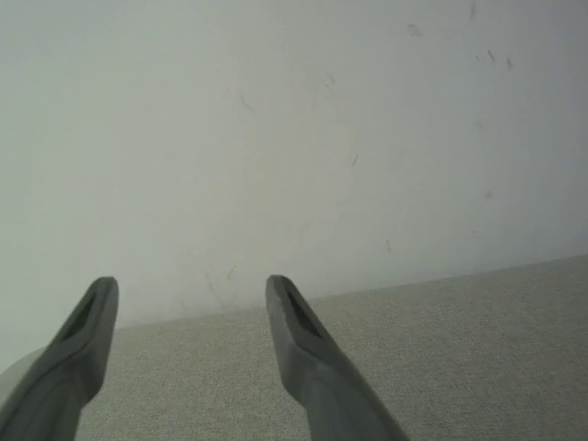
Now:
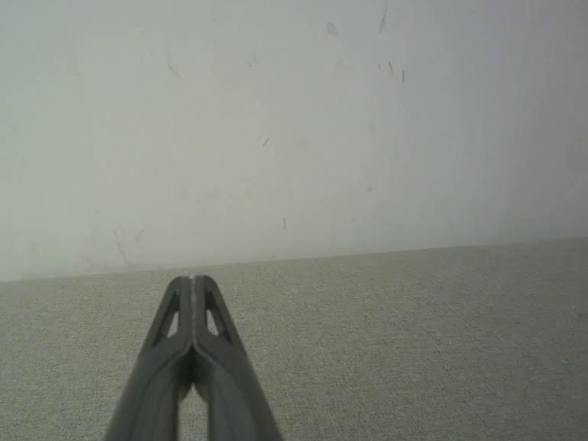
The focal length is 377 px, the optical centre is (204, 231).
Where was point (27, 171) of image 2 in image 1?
[119, 223]
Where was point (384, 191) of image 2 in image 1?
[507, 195]
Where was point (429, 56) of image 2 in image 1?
[536, 32]
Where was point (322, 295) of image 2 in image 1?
[448, 325]
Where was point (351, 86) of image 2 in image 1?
[445, 84]
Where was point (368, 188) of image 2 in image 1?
[486, 194]
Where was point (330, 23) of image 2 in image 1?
[408, 22]
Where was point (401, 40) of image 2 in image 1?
[497, 22]
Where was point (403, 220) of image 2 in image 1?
[537, 226]
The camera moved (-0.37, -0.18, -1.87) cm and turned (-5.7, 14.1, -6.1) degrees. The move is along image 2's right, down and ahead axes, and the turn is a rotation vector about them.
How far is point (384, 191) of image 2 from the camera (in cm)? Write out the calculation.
Match in image 1: (507, 195)
Lens distortion: too large to triangulate
Estimated depth ≈ 51.8 cm
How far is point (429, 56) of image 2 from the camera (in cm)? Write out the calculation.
Match in image 1: (536, 32)
Lens distortion: too large to triangulate
Estimated depth ≈ 43.3 cm
